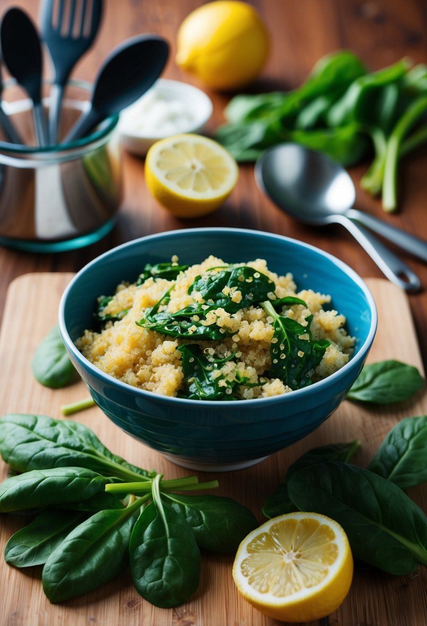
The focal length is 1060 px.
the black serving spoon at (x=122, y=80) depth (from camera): 74.3 centimeters
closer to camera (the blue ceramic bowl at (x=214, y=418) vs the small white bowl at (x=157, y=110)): the blue ceramic bowl
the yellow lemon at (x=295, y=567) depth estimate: 50.5 centimeters
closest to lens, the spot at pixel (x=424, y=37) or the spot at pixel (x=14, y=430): the spot at pixel (x=14, y=430)
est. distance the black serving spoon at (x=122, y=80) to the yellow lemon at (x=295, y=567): 38.5 centimeters
